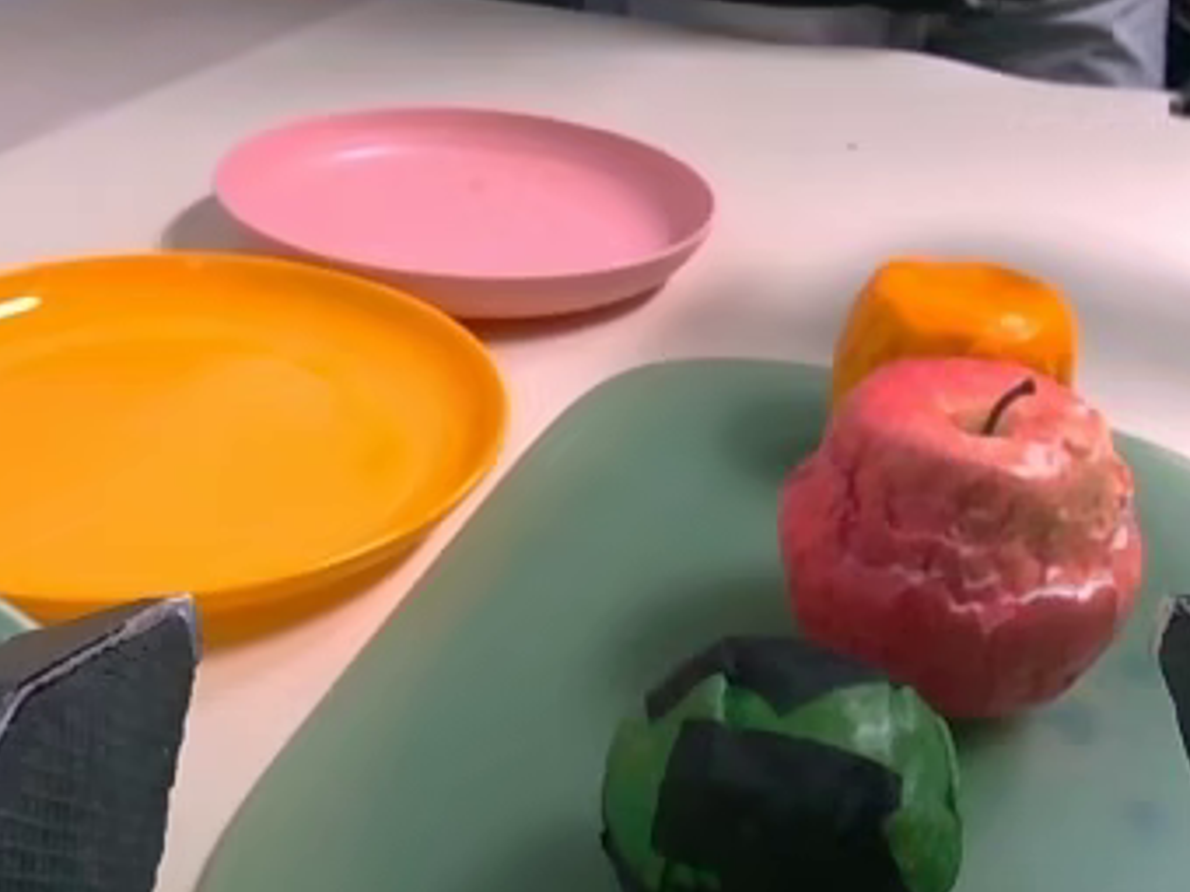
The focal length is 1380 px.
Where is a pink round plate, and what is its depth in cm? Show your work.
Pixel: (495, 215)
Opposite edges: (232, 213), (712, 213)
Span in the image = 712 − 232 = 480 px
Actual span ≈ 18.5 cm
Distance = focal length × actual span ÷ span in the image = 1380 × 18.5 ÷ 480 = 53.2 cm
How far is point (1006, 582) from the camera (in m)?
0.275
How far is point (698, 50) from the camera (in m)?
0.861
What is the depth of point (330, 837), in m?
0.267
